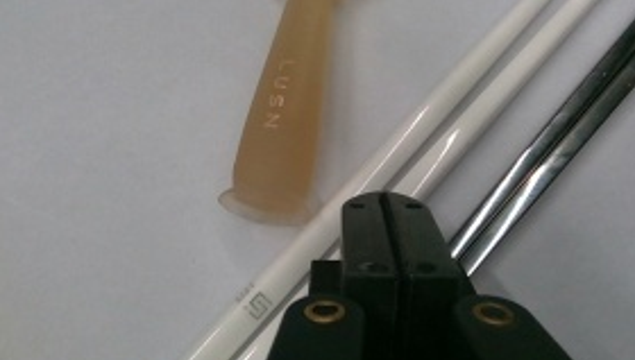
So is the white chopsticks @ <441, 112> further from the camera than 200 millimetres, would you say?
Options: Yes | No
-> No
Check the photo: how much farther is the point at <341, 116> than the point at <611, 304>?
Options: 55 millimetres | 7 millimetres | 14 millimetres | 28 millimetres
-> 28 millimetres
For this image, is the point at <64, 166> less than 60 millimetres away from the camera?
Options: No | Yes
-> No
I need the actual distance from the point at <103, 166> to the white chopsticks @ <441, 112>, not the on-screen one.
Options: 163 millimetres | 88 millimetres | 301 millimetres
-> 88 millimetres
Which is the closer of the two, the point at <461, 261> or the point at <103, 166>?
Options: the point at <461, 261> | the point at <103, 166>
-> the point at <461, 261>
